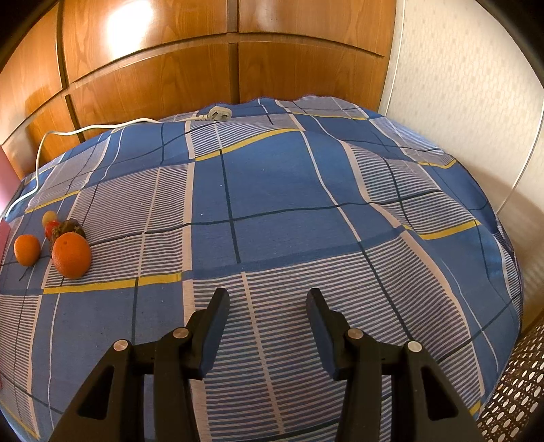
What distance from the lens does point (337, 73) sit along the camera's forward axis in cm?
35.0

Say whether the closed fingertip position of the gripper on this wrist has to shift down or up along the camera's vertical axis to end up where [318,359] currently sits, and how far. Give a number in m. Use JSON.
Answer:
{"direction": "down", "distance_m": 0.031}

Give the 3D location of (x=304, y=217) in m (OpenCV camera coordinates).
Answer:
(0.031, -0.017, 0.170)

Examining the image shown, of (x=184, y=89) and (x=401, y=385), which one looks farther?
(x=184, y=89)

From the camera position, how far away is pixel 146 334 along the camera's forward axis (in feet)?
0.338

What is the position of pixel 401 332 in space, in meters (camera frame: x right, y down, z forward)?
(0.086, 0.062, 0.105)

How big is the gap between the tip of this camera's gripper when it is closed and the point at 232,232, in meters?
0.057

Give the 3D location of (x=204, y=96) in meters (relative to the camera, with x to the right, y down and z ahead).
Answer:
(-0.129, -0.290, 0.346)

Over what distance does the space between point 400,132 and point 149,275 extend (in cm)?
45.6

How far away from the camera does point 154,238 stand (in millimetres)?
151

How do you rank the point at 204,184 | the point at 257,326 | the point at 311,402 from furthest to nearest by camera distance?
1. the point at 204,184
2. the point at 257,326
3. the point at 311,402

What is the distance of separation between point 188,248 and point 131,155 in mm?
209

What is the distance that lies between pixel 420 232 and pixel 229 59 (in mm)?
431

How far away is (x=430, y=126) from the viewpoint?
0.307 m

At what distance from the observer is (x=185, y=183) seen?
0.196 m

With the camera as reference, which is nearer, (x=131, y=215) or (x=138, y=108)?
(x=131, y=215)

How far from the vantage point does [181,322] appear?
11.1cm

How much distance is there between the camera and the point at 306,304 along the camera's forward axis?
4.43 inches

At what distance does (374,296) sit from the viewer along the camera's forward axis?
12.5 cm

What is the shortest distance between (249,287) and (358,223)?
0.106 meters

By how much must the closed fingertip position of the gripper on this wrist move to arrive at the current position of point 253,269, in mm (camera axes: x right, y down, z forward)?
(-10, -15, 8)

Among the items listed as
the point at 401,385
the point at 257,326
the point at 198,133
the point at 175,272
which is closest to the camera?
the point at 401,385

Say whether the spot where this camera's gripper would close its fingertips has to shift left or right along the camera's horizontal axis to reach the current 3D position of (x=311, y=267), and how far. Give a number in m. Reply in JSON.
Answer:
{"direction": "right", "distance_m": 0.029}

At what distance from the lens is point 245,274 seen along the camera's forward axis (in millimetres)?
135

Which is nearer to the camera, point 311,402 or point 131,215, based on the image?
point 311,402

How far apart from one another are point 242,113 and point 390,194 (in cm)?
28.4

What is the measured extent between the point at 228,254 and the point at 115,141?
1.023 feet
